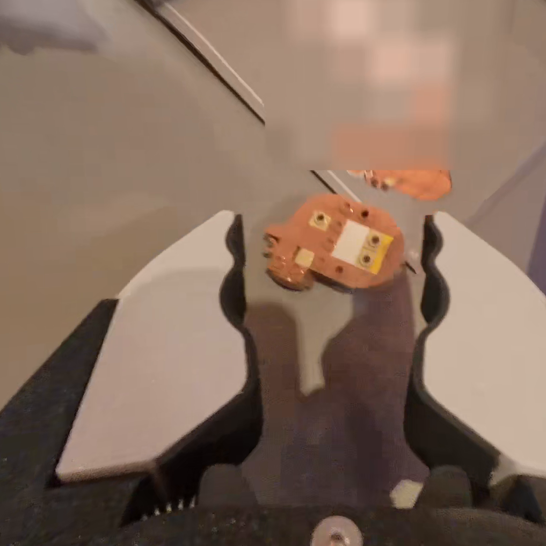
### How far back from the lens is the surface at (285, 284)? In cm, please. Round it.
18 cm

### How far back from the lens is the surface at (196, 24)? In cm, please. Round it.
22 cm

### How far back from the lens is the surface at (110, 373)? In cm, please. Round it.
8 cm

### How far back from the lens is the surface at (291, 322)? In cm, please. Round it.
18 cm

### How far back from the lens is the surface at (176, 544)? In cm, please. Round it.
5 cm

### How far back from the lens is the surface at (347, 423)? In cm, please. Round it.
17 cm

### please estimate depth for the surface at (362, 512)
In cm, please. Round it.
5 cm

